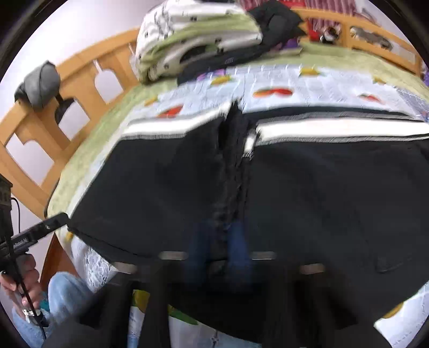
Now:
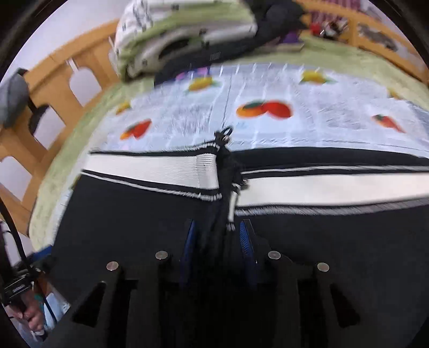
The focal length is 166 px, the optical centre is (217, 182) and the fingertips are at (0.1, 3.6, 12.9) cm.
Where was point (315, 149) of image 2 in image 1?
[310, 107]
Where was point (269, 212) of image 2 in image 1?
[279, 141]
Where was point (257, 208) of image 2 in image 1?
[269, 141]
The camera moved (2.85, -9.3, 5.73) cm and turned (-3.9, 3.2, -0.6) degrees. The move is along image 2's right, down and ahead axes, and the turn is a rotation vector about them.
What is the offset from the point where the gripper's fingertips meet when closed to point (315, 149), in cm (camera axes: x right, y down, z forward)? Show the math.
Same point in image 1: (310, 107)
Lens distortion: too large to triangulate
Depth ≈ 15.0 cm
Right of the camera ≈ 10.3 cm
Down from the camera ≈ -3.5 cm
Offset = (right, down, depth) − fingertips = (10.3, -3.5, 15.0) − (0.1, 3.6, 12.9) = (10.2, -7.1, 2.1) cm
Between the fingers? no
